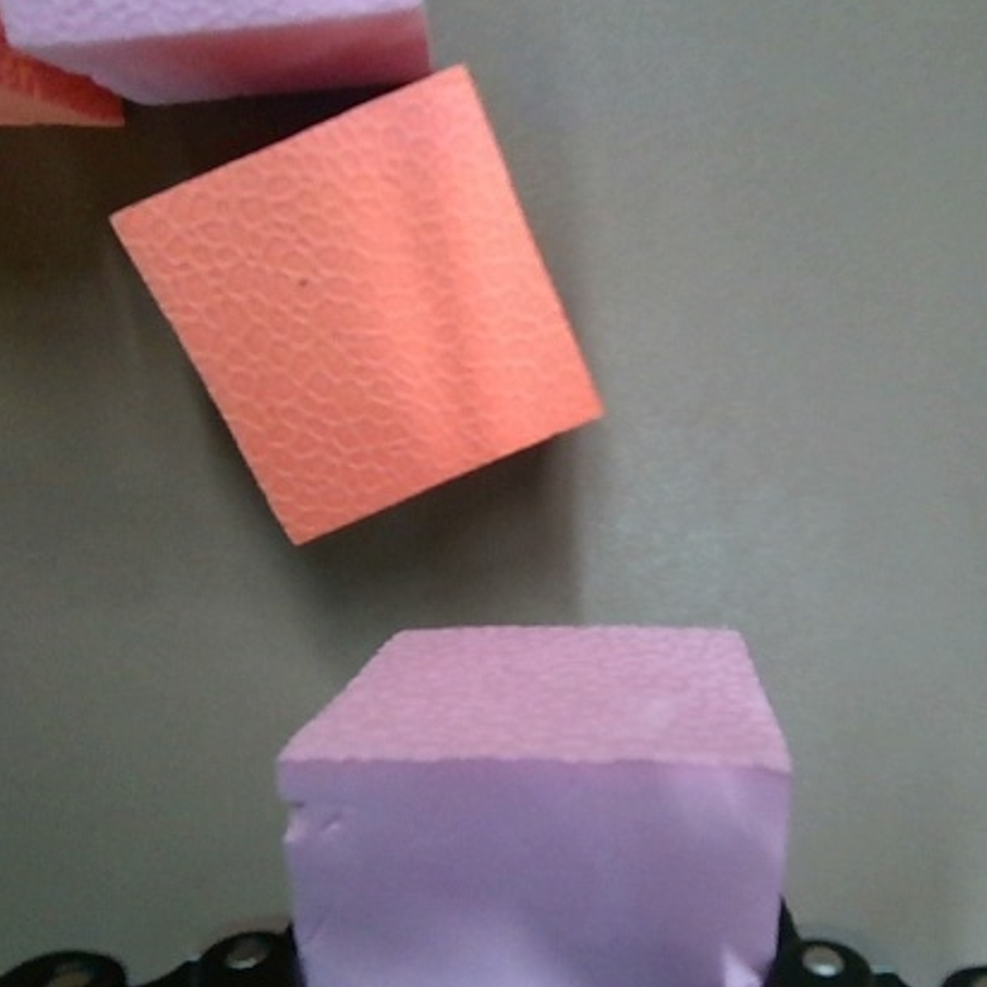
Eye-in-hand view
Out of the pink block at (535, 930) and the tilted orange block at (353, 295), the one further from the camera is the tilted orange block.
The span of the tilted orange block at (353, 295) from edge to edge is 0.057 metres.
The real-world distance between the tilted orange block at (353, 295) and the pink block at (535, 930) is approximately 0.099 metres.
